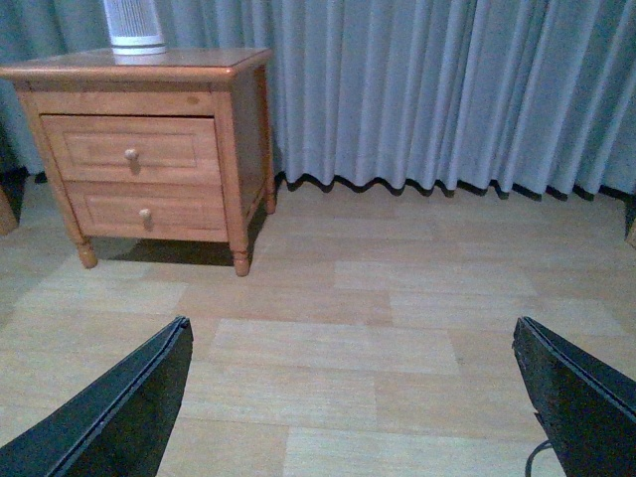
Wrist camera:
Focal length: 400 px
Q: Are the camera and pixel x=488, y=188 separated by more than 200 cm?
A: No.
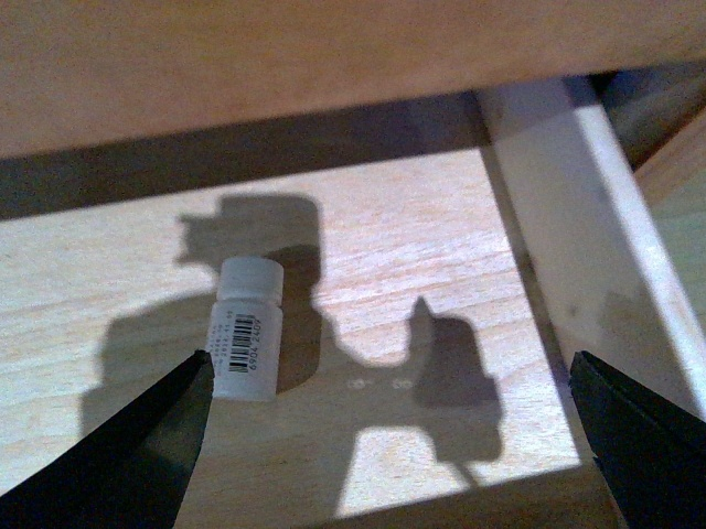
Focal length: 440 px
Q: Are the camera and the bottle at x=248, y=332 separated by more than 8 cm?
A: Yes.
